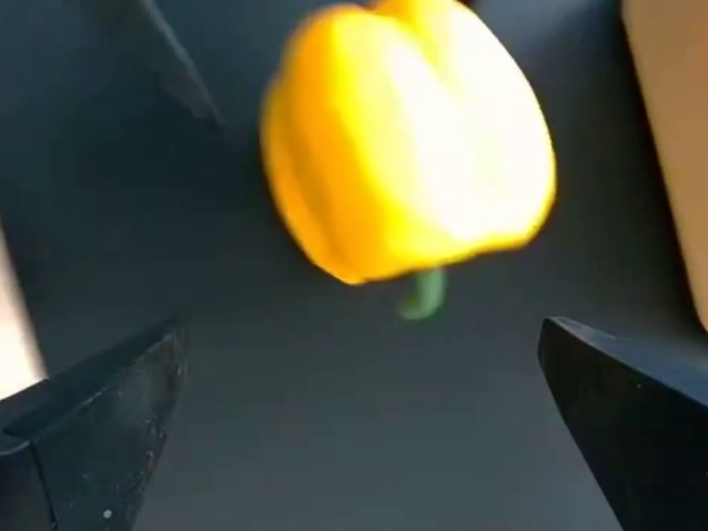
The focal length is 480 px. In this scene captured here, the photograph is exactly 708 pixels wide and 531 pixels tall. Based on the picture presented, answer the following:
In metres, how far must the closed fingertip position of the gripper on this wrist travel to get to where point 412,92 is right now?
0.06

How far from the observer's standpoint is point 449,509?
0.622 feet

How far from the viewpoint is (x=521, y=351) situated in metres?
0.20

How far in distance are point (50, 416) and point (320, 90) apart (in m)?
0.09

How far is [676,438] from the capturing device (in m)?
0.07

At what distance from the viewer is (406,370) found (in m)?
0.19

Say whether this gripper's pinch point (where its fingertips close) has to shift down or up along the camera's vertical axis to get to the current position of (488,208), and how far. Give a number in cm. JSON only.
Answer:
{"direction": "up", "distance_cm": 3.3}

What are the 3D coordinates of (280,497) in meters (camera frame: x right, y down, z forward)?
(-0.027, 0.087, 0.177)

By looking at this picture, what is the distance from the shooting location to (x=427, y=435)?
0.19 meters

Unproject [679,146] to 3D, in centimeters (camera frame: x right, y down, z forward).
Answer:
(12.5, -4.6, 18.8)

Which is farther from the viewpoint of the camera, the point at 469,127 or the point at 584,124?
the point at 584,124

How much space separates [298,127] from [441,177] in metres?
0.04

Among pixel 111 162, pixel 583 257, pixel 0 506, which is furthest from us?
pixel 583 257

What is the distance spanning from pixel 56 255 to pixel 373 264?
12.2 centimetres

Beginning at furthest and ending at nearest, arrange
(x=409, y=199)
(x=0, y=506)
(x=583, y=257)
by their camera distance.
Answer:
(x=583, y=257)
(x=409, y=199)
(x=0, y=506)

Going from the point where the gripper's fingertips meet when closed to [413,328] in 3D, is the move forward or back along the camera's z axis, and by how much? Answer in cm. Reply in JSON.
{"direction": "forward", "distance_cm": 8.3}

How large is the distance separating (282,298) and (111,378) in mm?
110

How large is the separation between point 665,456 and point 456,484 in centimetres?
13.0

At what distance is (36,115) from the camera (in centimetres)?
16.8

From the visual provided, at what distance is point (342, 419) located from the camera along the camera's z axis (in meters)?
0.18

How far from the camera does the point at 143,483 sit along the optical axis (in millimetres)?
84

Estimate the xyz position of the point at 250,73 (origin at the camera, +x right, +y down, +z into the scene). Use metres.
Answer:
(-0.041, -0.076, 0.186)

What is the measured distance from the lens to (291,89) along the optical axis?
119 millimetres

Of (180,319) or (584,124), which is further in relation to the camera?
(584,124)

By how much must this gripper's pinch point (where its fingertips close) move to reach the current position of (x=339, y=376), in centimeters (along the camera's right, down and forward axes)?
(-1.1, 2.4, 7.5)

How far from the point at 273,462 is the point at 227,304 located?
0.06m
